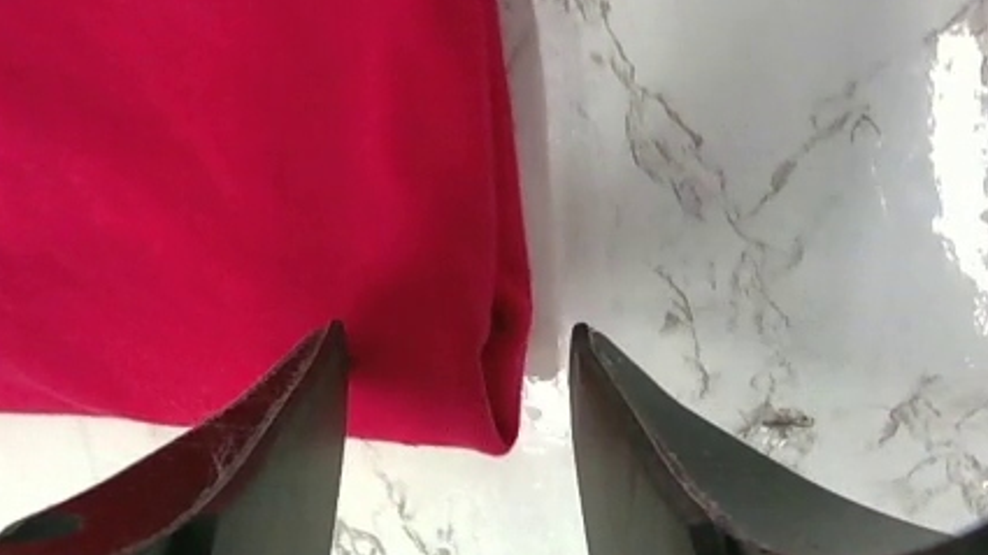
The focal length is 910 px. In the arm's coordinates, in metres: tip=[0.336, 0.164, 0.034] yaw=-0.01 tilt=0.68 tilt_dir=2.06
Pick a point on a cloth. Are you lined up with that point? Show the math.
Cloth: pixel (117, 94)
Where the gripper would land if it went straight down: (468, 339)
Gap right in the picture ≈ -0.069 m
Gap up in the picture ≈ 0.039 m
Picture right, in the arm's axes = (cos(yaw), sin(yaw)) = (cos(-0.01), sin(-0.01)) = (1.000, -0.010)
Picture up, in the arm's axes = (-sin(yaw), cos(yaw)) = (0.010, 1.000)
Move = gap right * picture right + gap up * picture up = -0.069 * (1.000, -0.010) + 0.039 * (0.010, 1.000) = (-0.069, 0.040) m
New position = tip + move = (0.336, 0.164) + (-0.069, 0.040) = (0.267, 0.204) m
Distance to move = sqrt((-0.069)^2 + 0.040^2) = 0.080 m
Lined up (within 0.02 m)? 0.080 >= 0.02, so no
